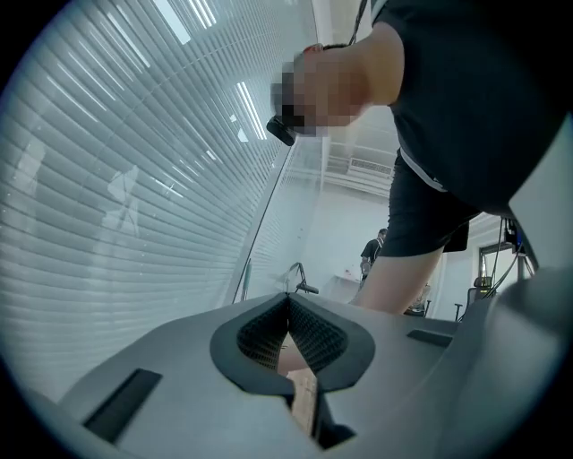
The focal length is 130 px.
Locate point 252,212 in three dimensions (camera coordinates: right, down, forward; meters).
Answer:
(-0.133, -0.064, 0.520)

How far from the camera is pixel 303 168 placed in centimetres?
106.6

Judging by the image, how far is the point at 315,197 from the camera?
2.239 meters

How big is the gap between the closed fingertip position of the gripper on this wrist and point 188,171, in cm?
30.1

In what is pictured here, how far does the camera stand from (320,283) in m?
2.480

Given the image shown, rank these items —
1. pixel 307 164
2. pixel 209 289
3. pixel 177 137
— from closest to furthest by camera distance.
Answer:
1. pixel 177 137
2. pixel 209 289
3. pixel 307 164

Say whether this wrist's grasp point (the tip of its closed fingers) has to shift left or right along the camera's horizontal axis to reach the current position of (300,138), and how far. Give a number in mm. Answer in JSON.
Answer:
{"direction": "right", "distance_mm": 86}

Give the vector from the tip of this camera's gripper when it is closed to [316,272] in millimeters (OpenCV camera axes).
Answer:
(584, 799, 2419)

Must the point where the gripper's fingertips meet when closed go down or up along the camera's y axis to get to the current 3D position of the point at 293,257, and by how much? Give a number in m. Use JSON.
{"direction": "down", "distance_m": 0.309}

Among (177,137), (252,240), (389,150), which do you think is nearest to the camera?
(177,137)

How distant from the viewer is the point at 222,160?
31.2 centimetres

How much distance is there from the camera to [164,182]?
0.194 metres

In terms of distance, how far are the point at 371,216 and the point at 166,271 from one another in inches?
131.53

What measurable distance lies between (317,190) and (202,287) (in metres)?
2.228

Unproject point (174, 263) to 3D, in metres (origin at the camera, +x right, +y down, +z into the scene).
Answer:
(-0.253, 0.079, 0.251)

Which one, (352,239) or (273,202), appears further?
(352,239)

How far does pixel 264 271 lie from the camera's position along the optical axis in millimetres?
798

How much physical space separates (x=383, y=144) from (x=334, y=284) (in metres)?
2.934

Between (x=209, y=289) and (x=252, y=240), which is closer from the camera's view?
(x=209, y=289)

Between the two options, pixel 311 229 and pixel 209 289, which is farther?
pixel 311 229

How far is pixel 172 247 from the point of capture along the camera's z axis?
0.242 m

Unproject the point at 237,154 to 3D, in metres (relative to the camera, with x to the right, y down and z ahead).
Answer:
(-0.142, -0.217, 0.357)

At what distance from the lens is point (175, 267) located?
255 mm

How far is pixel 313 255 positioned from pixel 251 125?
248.0cm

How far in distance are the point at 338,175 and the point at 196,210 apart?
2911 mm

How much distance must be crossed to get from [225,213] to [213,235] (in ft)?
0.237

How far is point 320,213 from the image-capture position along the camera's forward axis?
279.0cm
